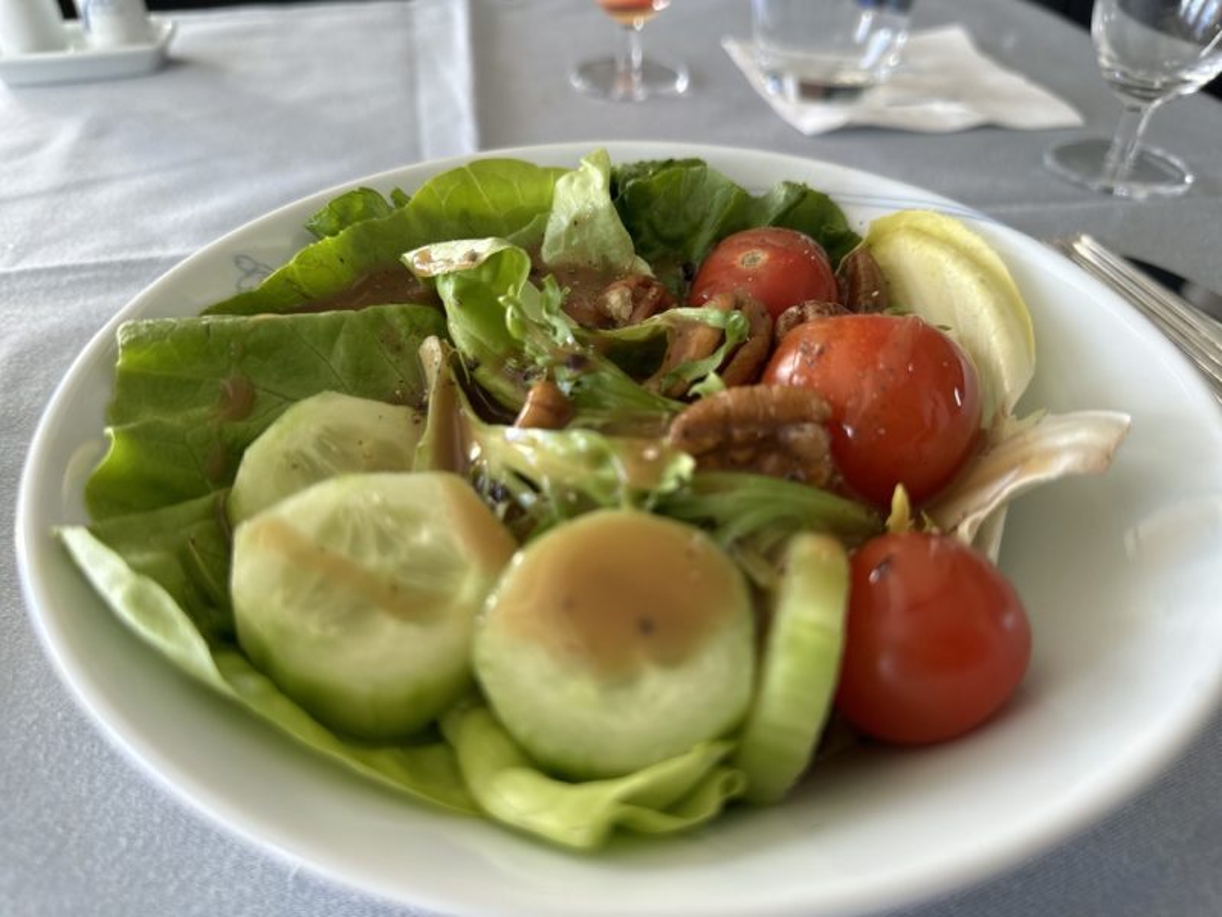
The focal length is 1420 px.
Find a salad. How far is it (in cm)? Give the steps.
Position in the image: (591, 486)
Edges: (57, 532), (1103, 463)
Apparent size = sqrt((1103 - 57)^2 + (532 - 463)^2) = 1048 px
True size ≈ 15.3 cm
Distance from the camera = focal length * true size / apparent size = 1420 * 15.3 / 1048 = 20.7 cm
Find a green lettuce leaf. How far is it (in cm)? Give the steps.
Position in the image: (252, 685)
Edges: (57, 532), (475, 810)
Apparent size = sqrt((475 - 57)^2 + (810 - 532)^2) = 502 px
True size ≈ 6.6 cm
Distance from the camera = focal length * true size / apparent size = 1420 * 6.6 / 502 = 18.7 cm
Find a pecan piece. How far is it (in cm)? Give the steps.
Position in the image: (759, 433)
Edges: (671, 422), (830, 440)
Apparent size = sqrt((830 - 671)^2 + (440 - 422)^2) = 160 px
True size ≈ 2.3 cm
Distance from the camera = focal length * true size / apparent size = 1420 * 2.3 / 160 = 20.4 cm
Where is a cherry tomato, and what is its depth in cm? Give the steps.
Position in the image: (886, 399)
Edges: (805, 323), (960, 468)
Apparent size = sqrt((960 - 805)^2 + (468 - 323)^2) = 212 px
True size ≈ 3.3 cm
Distance from the camera = focal length * true size / apparent size = 1420 * 3.3 / 212 = 22.1 cm
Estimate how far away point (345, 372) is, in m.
0.238
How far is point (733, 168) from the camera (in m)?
0.288
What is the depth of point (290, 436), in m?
0.216
